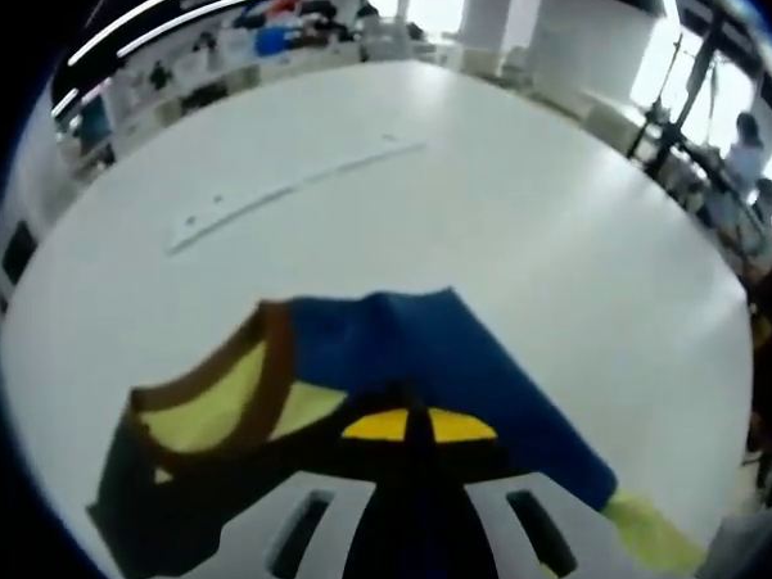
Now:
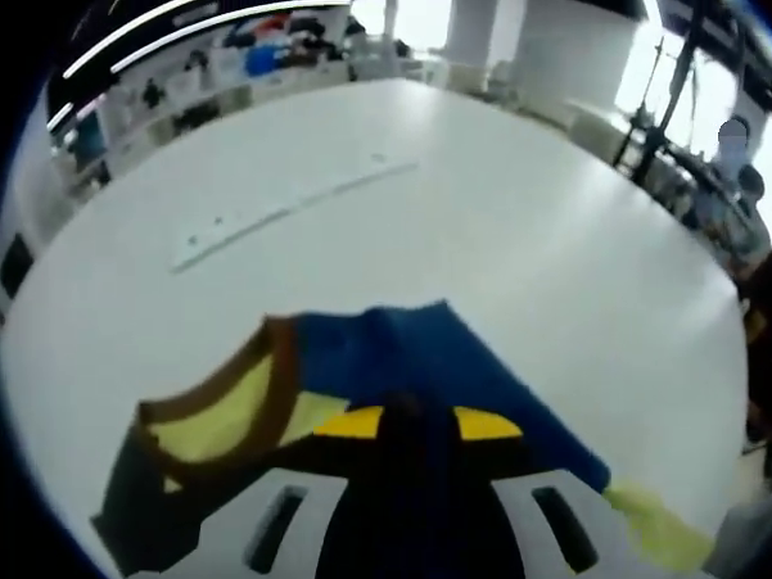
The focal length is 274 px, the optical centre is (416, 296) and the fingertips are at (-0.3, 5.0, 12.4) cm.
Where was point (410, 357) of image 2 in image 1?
[412, 348]
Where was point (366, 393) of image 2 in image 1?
[365, 384]
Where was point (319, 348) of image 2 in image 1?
[314, 335]
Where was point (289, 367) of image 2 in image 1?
[283, 355]
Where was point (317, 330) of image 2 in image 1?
[313, 316]
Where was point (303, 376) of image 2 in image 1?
[298, 365]
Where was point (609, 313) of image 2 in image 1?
[620, 309]
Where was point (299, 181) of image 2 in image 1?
[305, 161]
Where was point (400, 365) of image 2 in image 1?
[401, 356]
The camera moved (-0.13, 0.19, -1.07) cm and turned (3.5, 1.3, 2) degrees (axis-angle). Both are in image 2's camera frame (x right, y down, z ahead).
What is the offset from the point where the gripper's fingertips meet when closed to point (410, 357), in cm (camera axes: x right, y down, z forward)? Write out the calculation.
Same point in image 1: (412, 348)
Lens distortion: small
Corrected for the turn = (412, 348) rotated by (-3.5, -1.3, -2) degrees = (408, 366)
Disparity in y = 366 − 357 = 9 px, too small to triangulate
Depth by eye ≈ 15.1 cm
Right of the camera = (x − centre x) × depth / focal length = (410 − 416) × 15.1 / 274 = -0.3 cm
Down from the camera = (y − centre y) × depth / focal length = (357 − 296) × 15.1 / 274 = 3.4 cm
Offset = (right, down, depth) − fingertips = (-0.3, 3.4, 15.1) − (-0.3, 5.0, 12.4) = (0.0, -1.6, 2.7) cm
Between the fingers? no
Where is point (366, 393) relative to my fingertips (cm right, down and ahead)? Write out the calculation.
Same point in image 1: (365, 384)
Lens distortion: small
Corrected for the turn = (365, 384) rotated by (-3.5, -1.3, -2) degrees = (361, 405)
Disparity in y = 405 − 393 = 12 px
Pixels from centre = 405 − 296 = 109 px
Depth = (focal length × move down − pixels from centre × move ahead) / disparity = (274 × 0.19 − 109 × (-1.07)) / 12 = (52.06 − (-116.63)) / 12 = 168.69 / 12 = 14.1 cm
Right of the camera ≈ -2.7 cm
Down from the camera ≈ 5.3 cm
Offset = (right, down, depth) − fingertips = (-2.7, 5.3, 14.1) − (-0.3, 5.0, 12.4) = (-2.4, 0.3, 1.7) cm
Between the fingers? no
